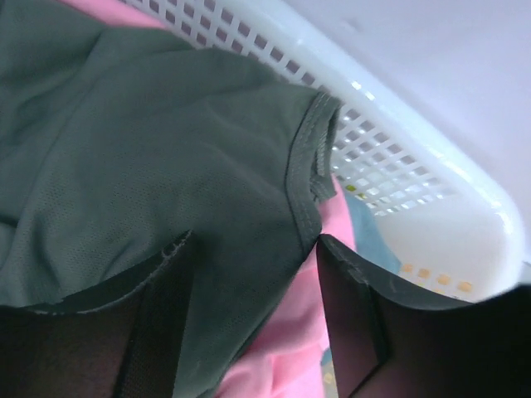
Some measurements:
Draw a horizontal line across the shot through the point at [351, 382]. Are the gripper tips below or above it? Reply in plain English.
In the shot, the gripper tips are above the point at [351, 382].
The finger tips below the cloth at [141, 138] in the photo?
Yes.
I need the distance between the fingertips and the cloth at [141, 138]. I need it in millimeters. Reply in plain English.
Straight-line range from the fingertips to the cloth at [141, 138]: 71 millimetres.
